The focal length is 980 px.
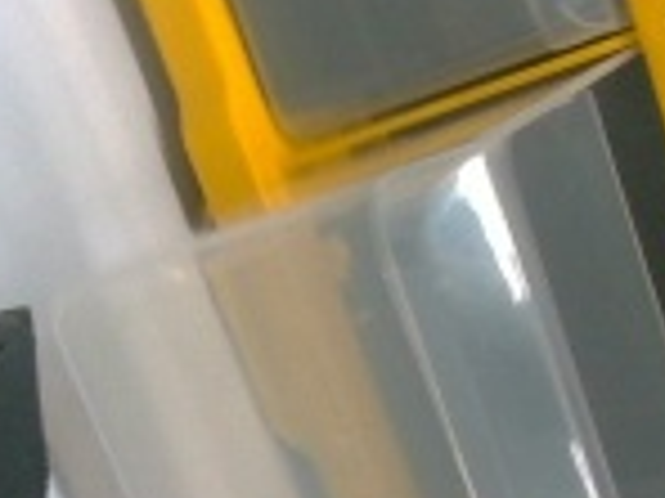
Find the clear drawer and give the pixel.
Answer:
[456, 423]

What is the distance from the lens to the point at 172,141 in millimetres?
235

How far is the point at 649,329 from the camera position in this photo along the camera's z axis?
0.584 ft

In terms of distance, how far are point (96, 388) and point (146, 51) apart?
8.6 centimetres

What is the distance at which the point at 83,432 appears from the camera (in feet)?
0.610

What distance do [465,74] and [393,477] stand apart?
0.094m

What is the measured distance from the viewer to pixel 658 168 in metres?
0.194

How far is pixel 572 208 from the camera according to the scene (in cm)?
17.8

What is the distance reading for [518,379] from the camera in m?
0.114

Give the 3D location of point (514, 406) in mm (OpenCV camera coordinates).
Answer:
(22, 19, 114)

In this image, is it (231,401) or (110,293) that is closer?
(110,293)

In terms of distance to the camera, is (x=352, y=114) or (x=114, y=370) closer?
(x=114, y=370)

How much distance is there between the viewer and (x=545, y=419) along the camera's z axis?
114 millimetres

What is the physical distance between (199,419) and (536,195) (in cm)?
9.0

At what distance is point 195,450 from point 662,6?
0.426 ft

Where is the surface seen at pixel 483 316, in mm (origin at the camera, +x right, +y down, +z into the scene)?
(17, 8, 112)

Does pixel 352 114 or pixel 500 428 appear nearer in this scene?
pixel 500 428

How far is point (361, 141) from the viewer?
0.218 meters
